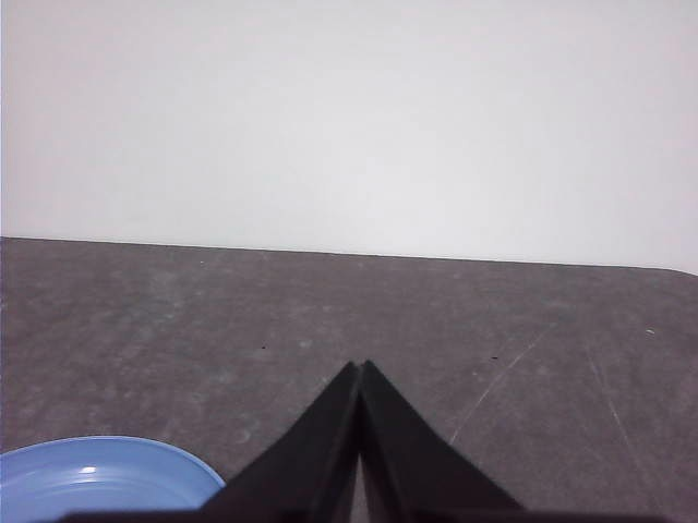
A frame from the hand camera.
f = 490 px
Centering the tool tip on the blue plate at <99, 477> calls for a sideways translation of 15.9 centimetres left.
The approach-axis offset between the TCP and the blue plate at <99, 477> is 13.1 centimetres.
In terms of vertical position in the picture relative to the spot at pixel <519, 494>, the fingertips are further up.
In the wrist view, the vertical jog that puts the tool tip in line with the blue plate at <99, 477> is 16.3 centimetres down.
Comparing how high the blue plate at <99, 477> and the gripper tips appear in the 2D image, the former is lower.
